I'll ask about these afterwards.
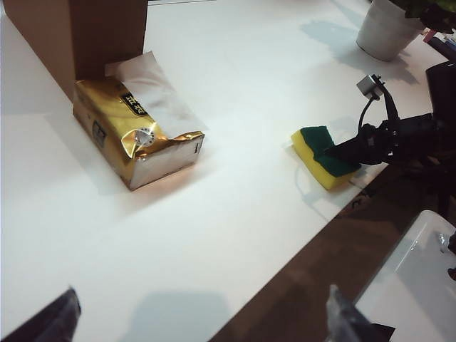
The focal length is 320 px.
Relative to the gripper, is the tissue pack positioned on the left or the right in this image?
Left

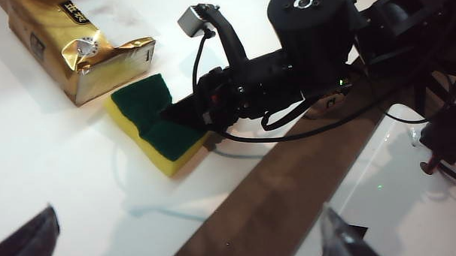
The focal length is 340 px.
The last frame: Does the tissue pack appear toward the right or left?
Left

